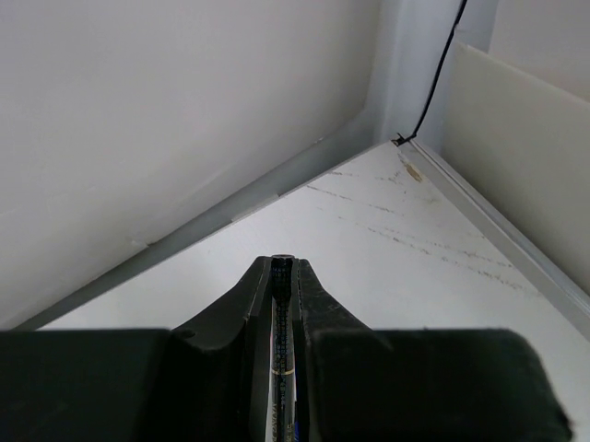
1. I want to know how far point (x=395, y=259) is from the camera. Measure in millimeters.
389mm
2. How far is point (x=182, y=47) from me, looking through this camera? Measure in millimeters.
303mm
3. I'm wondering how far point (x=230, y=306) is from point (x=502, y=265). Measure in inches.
14.6in
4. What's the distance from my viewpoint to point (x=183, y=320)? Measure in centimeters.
36.9cm
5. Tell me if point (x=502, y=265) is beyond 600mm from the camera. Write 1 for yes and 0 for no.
0
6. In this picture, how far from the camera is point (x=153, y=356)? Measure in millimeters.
33mm
